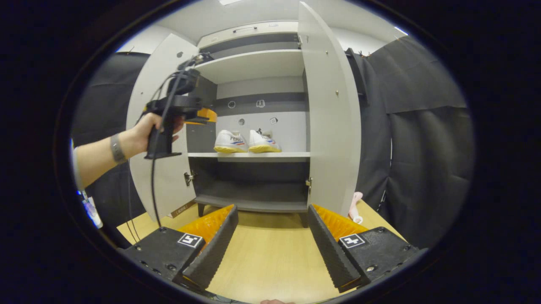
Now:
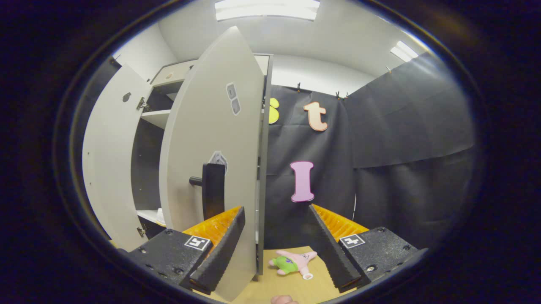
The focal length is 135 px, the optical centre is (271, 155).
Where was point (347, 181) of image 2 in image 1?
[383, 126]
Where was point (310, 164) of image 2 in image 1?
hidden
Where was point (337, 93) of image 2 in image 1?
[360, 52]
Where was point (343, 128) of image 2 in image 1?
[372, 80]
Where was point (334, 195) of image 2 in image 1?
[373, 138]
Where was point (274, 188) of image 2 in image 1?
hidden
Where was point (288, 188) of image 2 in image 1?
hidden
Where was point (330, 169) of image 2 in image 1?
[366, 114]
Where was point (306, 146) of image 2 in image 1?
hidden
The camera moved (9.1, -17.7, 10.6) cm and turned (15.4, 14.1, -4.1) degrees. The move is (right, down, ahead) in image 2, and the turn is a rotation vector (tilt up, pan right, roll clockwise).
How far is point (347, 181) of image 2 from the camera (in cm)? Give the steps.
Same point in image 1: (383, 126)
Lens distortion: too large to triangulate
Estimated depth: about 83.4 cm
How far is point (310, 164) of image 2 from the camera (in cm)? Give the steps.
Same point in image 1: hidden, so can't triangulate
Estimated depth: about 86.7 cm
